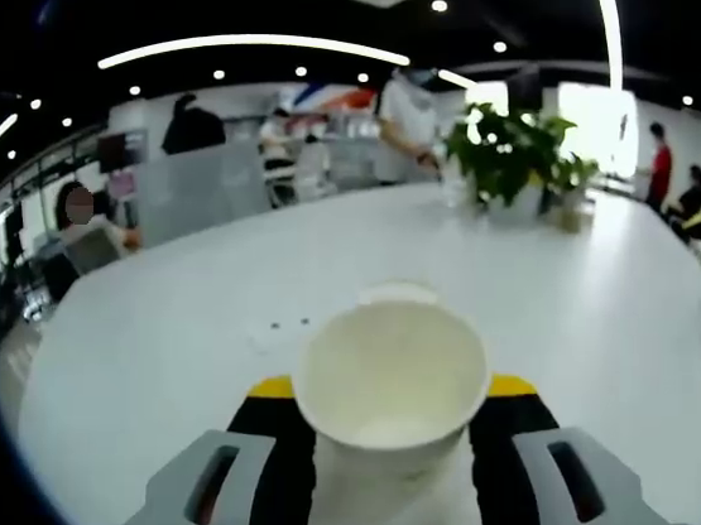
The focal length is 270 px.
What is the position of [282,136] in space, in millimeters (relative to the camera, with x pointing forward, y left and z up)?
(3662, 1073, 1868)

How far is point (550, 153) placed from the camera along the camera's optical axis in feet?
1.409

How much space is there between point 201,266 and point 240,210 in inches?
15.36

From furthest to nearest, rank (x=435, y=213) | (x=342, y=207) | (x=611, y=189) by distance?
(x=611, y=189)
(x=342, y=207)
(x=435, y=213)

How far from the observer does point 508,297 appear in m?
0.289

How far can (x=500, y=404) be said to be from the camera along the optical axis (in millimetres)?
70

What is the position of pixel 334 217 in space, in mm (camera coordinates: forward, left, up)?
(695, 43, 116)

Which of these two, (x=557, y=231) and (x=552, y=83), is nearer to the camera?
(x=557, y=231)

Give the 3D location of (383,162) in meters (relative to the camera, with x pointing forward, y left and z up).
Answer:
(1.353, -0.165, 0.532)

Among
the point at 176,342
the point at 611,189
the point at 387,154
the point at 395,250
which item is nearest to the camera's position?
the point at 176,342

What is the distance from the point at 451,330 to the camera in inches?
3.71

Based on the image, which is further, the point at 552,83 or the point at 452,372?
the point at 552,83

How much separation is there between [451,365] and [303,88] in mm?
5603

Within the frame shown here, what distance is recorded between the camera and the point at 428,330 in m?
0.103

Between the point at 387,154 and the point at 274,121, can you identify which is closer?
the point at 387,154

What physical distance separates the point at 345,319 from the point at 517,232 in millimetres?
541

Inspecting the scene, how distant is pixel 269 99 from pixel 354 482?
17.567 ft

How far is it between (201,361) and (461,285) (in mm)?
322

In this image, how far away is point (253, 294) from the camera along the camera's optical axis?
0.353 meters

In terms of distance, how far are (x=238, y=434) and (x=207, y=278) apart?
408 millimetres

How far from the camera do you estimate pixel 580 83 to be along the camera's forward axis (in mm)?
2651

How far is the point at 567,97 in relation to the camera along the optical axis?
118.39 inches

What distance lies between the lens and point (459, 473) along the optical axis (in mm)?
117
